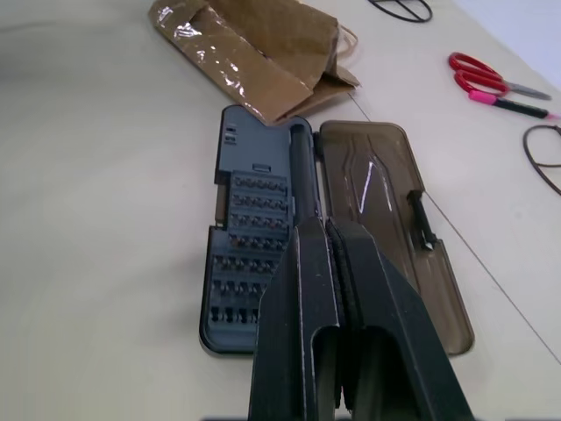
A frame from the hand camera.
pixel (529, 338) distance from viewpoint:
250 mm
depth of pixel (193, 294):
209 mm
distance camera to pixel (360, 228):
80 mm
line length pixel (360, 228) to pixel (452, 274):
209 mm
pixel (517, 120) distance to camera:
449 mm
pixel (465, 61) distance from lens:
502 mm
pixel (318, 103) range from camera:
325 mm
